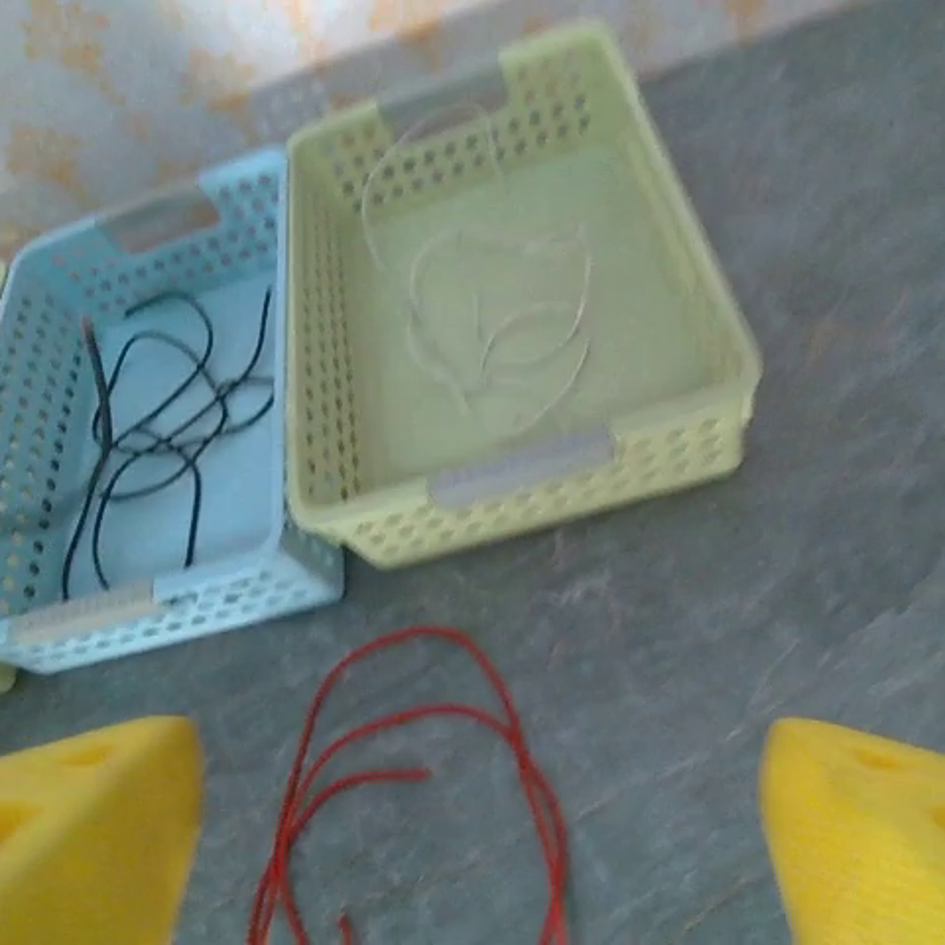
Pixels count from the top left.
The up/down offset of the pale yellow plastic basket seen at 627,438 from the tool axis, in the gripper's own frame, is 2.1 inches down.
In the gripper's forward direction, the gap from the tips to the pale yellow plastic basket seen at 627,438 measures 8.4 inches.
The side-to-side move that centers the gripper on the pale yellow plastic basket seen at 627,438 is 2.3 inches to the right.
